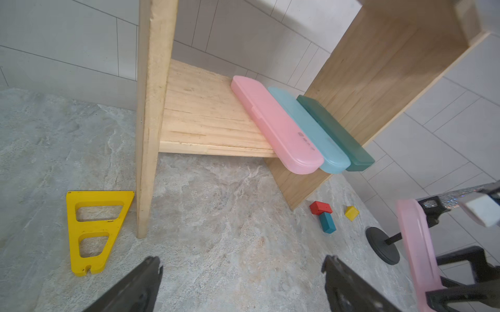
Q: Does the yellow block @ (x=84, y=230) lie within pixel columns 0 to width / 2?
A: Yes
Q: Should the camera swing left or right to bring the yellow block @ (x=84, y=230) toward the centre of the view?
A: Left
